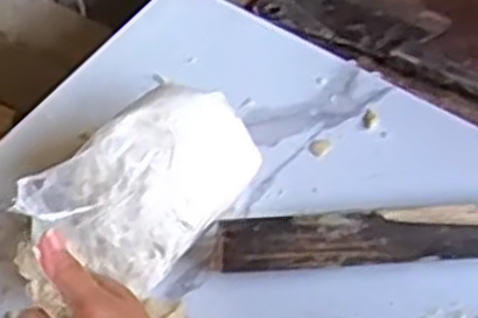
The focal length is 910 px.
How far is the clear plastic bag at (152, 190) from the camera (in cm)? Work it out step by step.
Opposite edges: (32, 244), (232, 107)
Real span ≈ 15.1 cm
Span in the image = √((232 - 32)² + (244 - 107)²) = 242 px
Distance = focal length · real span / span in the image = 910 · 15.1 / 242 = 56.8 cm
